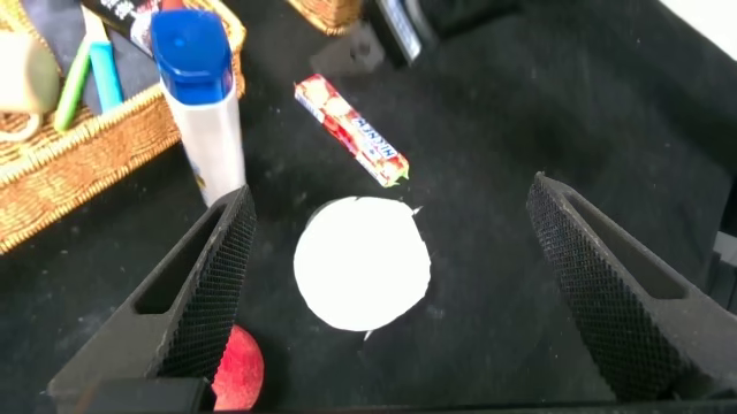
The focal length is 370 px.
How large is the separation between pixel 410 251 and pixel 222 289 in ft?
0.681

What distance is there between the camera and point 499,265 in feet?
1.123

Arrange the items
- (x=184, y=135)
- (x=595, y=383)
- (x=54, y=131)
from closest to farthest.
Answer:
(x=184, y=135), (x=54, y=131), (x=595, y=383)

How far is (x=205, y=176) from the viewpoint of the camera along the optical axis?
0.240 meters

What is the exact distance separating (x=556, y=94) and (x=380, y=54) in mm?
309

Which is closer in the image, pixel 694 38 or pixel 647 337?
pixel 647 337

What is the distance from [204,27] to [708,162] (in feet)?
1.947

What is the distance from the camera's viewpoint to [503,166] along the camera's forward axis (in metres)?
0.388

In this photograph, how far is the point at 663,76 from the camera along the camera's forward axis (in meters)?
0.513

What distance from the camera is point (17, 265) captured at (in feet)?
0.837

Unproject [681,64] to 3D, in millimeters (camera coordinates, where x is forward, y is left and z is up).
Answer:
(532, -462, 203)

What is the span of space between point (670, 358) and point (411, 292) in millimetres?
216

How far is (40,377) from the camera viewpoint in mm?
235

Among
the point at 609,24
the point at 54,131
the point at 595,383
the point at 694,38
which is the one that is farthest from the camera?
the point at 694,38

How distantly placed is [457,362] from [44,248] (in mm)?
320

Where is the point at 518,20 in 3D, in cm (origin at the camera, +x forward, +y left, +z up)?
(48.6, -20.7, 24.4)

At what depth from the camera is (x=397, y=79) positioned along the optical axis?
39.9 centimetres

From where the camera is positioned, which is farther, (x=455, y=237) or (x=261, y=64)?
(x=261, y=64)

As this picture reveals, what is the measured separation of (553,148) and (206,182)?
0.362 meters

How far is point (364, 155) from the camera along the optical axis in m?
0.338

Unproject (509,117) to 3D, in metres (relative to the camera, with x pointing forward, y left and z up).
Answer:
(0.416, -0.166, 0.099)

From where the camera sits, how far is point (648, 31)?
545mm

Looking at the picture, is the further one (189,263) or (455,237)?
(455,237)
